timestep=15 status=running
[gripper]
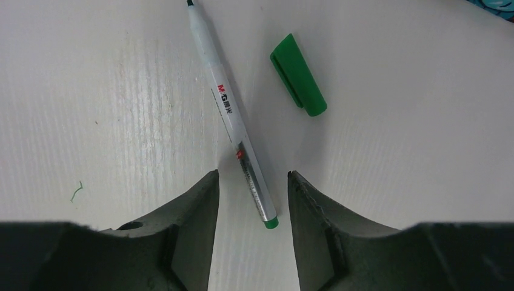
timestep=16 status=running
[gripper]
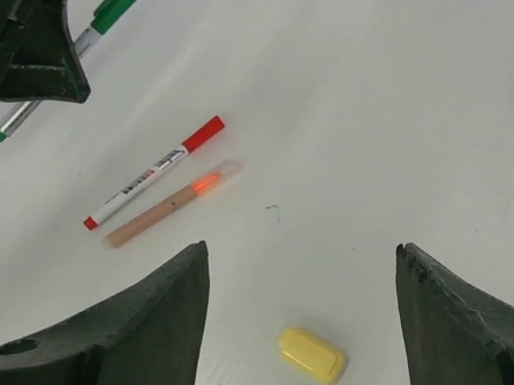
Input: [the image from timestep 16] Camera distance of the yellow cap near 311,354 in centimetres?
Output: 32.8cm
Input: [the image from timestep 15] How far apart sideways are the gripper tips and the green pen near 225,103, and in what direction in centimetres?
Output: Left 1.4cm
